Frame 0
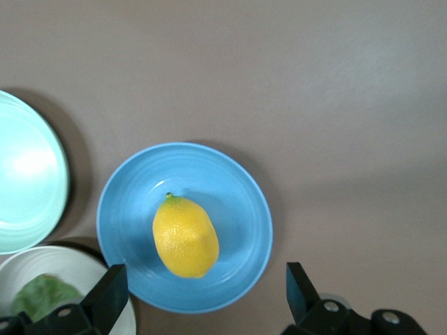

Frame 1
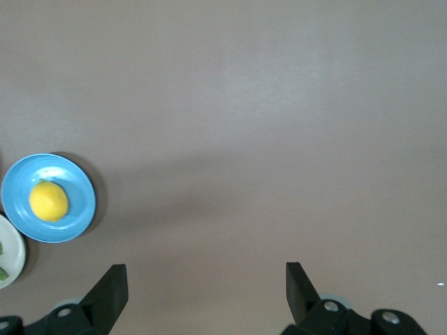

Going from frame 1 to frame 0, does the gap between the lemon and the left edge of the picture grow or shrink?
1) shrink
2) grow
2)
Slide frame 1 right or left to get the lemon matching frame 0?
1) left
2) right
2)
